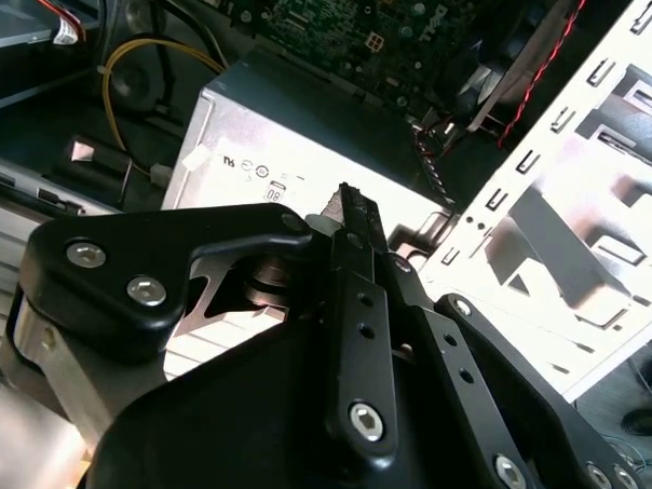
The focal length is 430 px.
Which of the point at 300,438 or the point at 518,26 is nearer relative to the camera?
the point at 300,438

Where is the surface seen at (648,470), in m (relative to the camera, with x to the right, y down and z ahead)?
(1.506, 1.054, 2.012)

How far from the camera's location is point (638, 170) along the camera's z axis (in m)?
0.365

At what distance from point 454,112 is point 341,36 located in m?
0.113

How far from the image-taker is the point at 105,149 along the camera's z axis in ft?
0.715

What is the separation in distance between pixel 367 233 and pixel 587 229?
1.141ft

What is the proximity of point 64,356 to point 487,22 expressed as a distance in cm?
25.7

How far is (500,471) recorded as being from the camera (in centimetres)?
6.5

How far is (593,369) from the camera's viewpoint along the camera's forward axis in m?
0.509

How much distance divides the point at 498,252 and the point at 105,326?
15.62 inches

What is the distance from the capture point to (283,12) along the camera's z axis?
30.1 cm

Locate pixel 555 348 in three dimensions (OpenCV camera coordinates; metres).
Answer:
(0.263, 0.119, 0.490)

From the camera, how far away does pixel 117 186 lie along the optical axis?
0.224 meters

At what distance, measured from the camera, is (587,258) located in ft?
0.946

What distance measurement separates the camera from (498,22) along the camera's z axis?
0.720ft

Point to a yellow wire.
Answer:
(106, 85)

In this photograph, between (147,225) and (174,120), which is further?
(174,120)

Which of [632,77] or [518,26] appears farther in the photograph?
[632,77]
